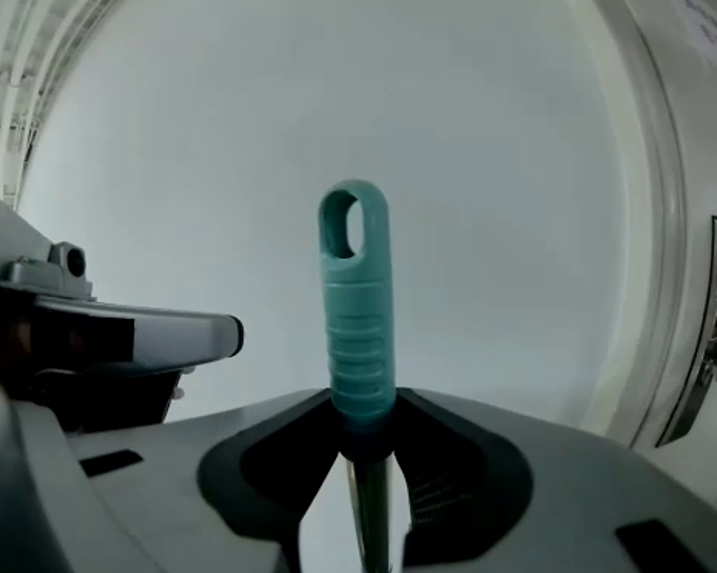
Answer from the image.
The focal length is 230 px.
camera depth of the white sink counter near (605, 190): not in view
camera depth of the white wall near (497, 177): 17.3 cm
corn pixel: no corn in this image
